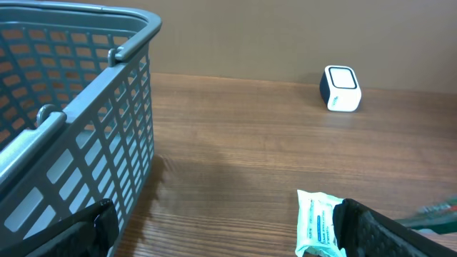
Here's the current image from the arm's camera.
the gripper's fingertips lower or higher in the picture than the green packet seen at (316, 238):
higher
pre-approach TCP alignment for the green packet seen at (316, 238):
right by 13.3 centimetres and down by 23.1 centimetres
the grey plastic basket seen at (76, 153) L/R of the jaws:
left
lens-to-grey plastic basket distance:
19.6 centimetres
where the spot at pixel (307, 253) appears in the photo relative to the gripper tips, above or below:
below
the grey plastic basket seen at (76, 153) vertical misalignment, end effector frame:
down by 3.3 centimetres
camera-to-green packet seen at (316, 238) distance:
35.0 centimetres
